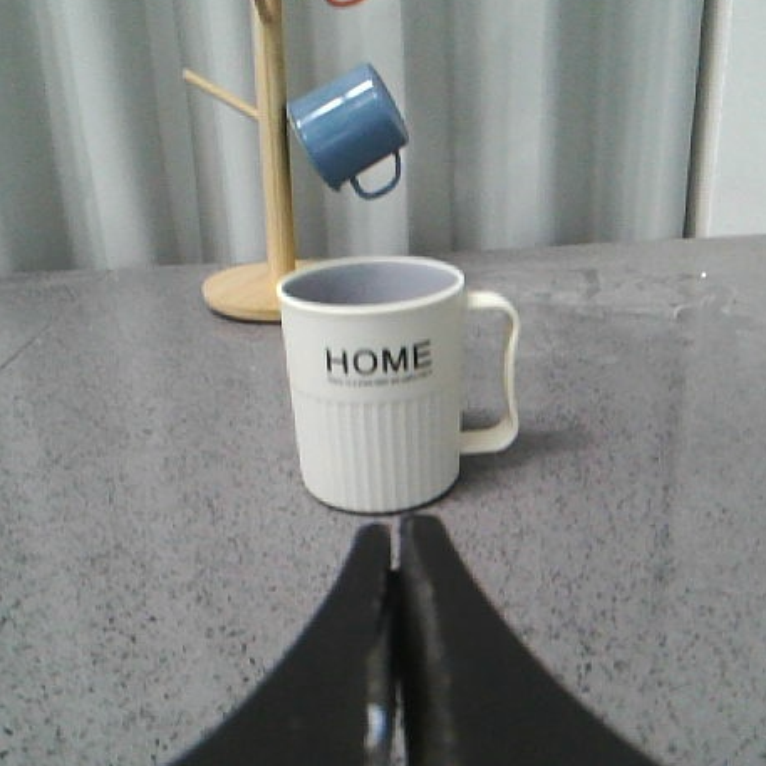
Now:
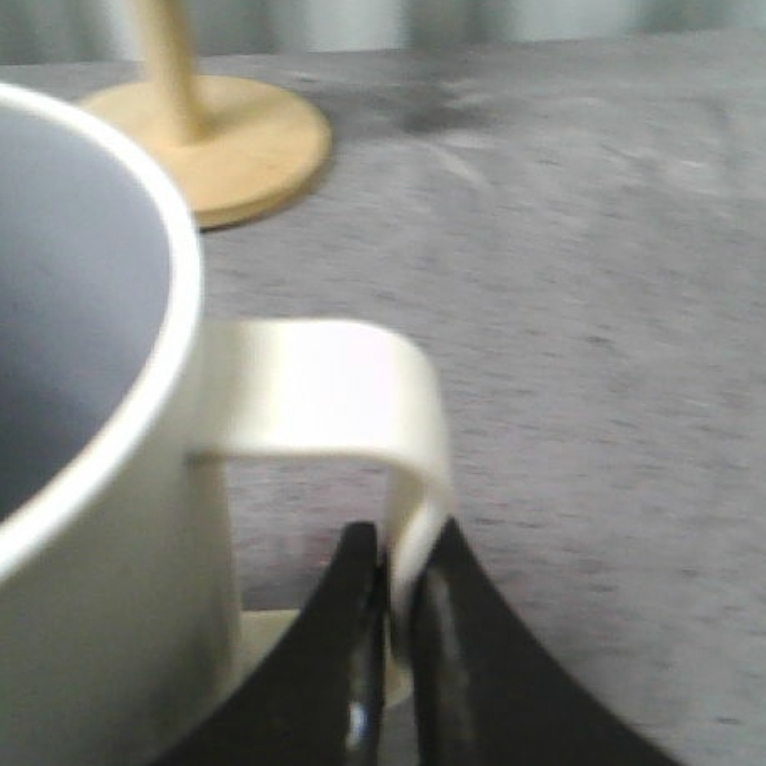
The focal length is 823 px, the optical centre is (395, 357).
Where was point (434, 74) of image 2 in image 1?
hidden
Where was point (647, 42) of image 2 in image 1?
[556, 248]
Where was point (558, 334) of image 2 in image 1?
[483, 350]
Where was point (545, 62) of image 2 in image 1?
[493, 256]
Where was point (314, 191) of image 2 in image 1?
hidden
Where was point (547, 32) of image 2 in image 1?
[497, 245]
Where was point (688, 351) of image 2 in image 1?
[548, 354]
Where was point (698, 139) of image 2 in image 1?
[575, 285]
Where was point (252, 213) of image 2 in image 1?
hidden
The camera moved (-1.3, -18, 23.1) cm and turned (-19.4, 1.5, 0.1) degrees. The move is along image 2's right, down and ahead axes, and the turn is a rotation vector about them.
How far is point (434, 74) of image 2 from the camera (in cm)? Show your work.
Match in image 1: hidden, so can't triangulate
Estimated depth ~ 45.8 cm
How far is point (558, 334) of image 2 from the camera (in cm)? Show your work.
Match in image 1: (483, 350)
Lens distortion: small
With the camera's turn undone = (483, 350) rotated by (19.4, -1.5, -0.1) degrees = (466, 60)
Shift in y = 60 - 334 = -274 px
Pixels from centre = 60 - 357 = -297 px
Depth = (focal length * move down - pixels from centre * move ahead) / shift = (823 * (-18) - (-297) * 23.1) / (-274) = (-14814 - (-6860.7)) / (-274) = -7953.3 / (-274) = 29.0 cm
